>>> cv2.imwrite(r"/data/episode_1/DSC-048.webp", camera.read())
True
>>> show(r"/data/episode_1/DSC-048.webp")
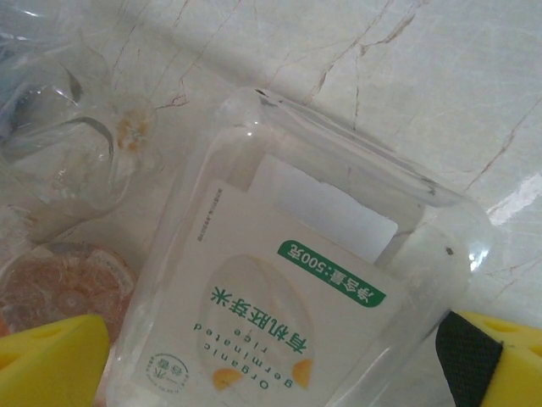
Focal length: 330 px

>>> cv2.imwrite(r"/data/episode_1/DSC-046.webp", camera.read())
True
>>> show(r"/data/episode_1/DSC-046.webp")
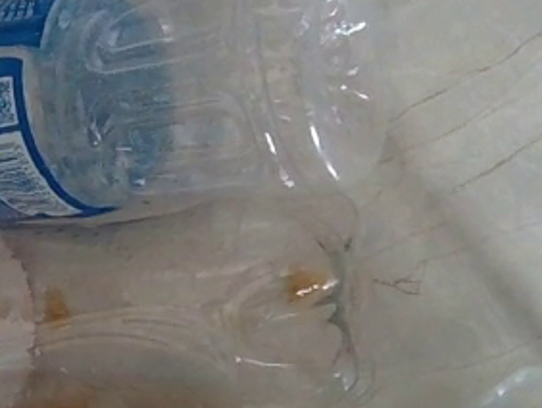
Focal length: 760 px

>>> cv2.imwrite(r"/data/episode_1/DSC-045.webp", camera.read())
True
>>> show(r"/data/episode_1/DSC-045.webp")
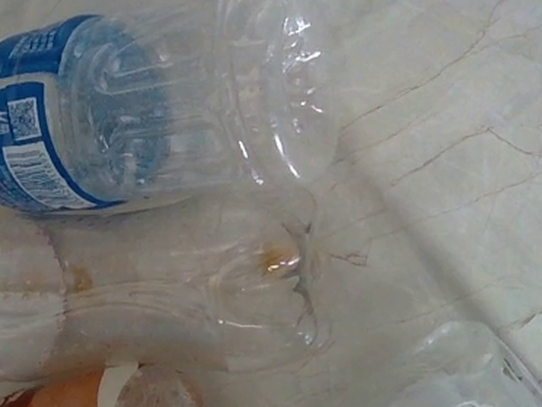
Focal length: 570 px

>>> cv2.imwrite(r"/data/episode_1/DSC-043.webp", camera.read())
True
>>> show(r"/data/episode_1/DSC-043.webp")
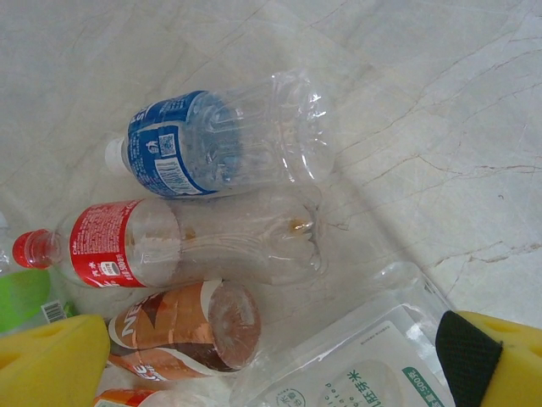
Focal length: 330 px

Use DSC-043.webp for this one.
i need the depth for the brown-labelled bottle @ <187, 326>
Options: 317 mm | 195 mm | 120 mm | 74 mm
195 mm
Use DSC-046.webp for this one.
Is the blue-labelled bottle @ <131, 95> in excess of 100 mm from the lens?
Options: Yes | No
Yes
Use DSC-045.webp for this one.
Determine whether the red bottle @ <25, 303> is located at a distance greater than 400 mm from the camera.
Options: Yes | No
No
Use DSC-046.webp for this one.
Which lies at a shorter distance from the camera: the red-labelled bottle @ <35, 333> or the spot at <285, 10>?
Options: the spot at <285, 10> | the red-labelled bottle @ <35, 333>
the spot at <285, 10>
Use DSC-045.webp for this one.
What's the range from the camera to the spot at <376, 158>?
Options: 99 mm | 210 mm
210 mm
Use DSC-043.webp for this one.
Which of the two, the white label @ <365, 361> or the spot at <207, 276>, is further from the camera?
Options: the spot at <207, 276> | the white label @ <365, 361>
the spot at <207, 276>
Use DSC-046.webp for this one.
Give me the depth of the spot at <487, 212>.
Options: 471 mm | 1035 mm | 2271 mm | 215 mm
215 mm
